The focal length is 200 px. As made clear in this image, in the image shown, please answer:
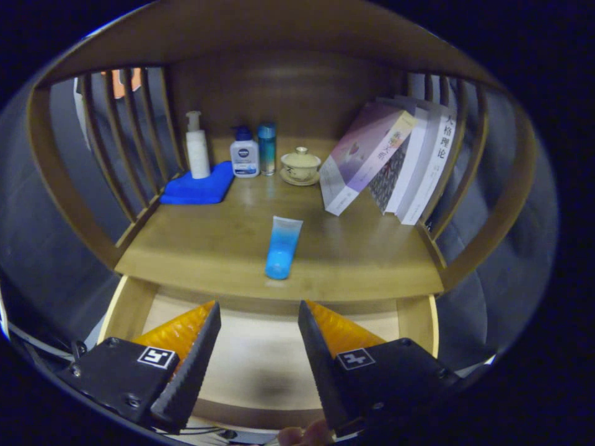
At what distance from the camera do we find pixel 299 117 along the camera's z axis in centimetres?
36.8

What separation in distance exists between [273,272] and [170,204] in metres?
0.28

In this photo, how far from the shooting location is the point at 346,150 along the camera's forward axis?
349 mm

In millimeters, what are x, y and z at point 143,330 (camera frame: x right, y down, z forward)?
(-270, 231, 227)

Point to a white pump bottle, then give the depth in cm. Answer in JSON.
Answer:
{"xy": [198, 148], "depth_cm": 36.8}

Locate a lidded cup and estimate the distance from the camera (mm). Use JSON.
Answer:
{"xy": [301, 166], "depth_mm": 376}

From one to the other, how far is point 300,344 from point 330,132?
0.47 meters

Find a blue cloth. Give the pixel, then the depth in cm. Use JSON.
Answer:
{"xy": [198, 188], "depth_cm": 35.0}

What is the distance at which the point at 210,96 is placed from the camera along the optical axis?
0.31 metres

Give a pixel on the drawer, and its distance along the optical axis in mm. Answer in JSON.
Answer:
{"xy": [260, 365], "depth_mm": 236}

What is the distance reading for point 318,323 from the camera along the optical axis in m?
0.11

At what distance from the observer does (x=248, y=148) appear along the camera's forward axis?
37.6 cm

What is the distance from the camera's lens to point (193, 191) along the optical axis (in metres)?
0.34

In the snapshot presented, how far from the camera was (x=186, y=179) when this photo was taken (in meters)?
0.39

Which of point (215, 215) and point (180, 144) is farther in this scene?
point (180, 144)

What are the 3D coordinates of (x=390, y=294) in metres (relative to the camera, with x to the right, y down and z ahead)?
(0.130, 0.108, 0.232)

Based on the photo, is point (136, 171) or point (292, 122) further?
point (292, 122)

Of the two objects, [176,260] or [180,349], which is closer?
[180,349]

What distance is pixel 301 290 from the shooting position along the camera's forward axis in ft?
0.76

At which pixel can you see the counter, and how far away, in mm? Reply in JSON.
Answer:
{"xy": [210, 248], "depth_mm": 269}

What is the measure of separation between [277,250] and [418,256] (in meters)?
0.23

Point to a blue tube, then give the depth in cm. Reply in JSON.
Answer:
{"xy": [282, 247], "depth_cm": 25.0}

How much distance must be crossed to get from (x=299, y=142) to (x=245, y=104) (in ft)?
0.50
